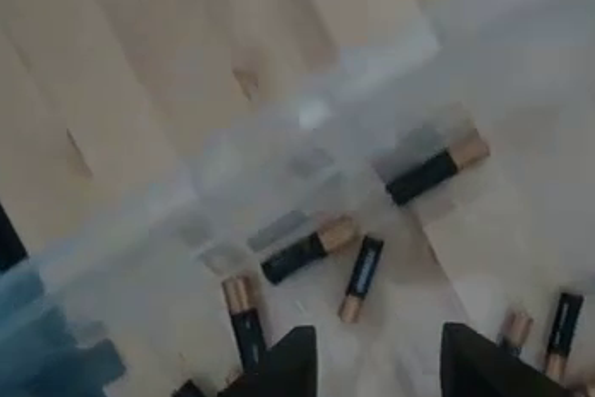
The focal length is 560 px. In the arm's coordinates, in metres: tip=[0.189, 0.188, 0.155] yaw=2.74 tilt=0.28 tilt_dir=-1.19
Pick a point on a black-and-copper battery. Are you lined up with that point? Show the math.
Black-and-copper battery: pixel (337, 233)
Spot straight below the gripper: (406, 232)
Gap right in the image ≈ -0.031 m
Gap up in the image ≈ 0.000 m
Image right, in the arm's axes = (cos(yaw), sin(yaw)) = (cos(2.74), sin(2.74)) = (-0.920, 0.391)
Image up, in the arm's axes = (-sin(yaw), cos(yaw)) = (-0.391, -0.920)
Move = gap right · image right + gap up · image up = -0.031 · (-0.920, 0.391) + 0.000 · (-0.391, -0.920) = (0.029, -0.012) m
Goal = tip + move = (0.189, 0.188) + (0.029, -0.012) = (0.218, 0.176) m
Length of the move = √(0.029² + (-0.012)²) = 0.031 m
Lined up (within 0.02 m)? 0.031 ≥ 0.02, so no
